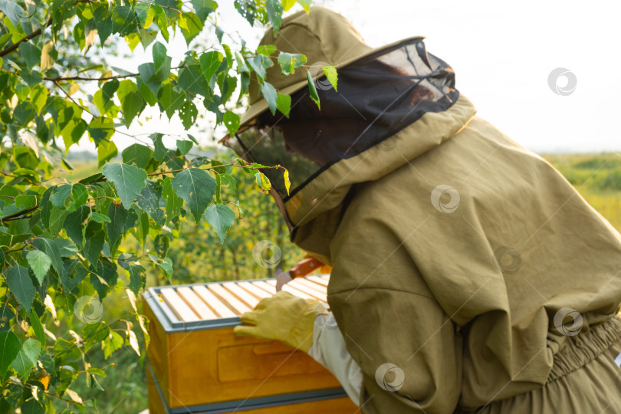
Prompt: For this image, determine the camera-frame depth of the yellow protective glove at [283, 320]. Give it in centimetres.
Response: 144.2

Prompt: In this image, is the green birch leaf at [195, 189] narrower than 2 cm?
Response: no

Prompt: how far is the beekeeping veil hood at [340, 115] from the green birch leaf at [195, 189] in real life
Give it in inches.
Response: 18.7

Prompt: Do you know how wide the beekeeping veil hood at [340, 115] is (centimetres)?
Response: 34.7

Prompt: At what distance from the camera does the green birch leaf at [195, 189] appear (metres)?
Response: 0.916

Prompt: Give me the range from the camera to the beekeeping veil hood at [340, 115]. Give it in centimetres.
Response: 133.4

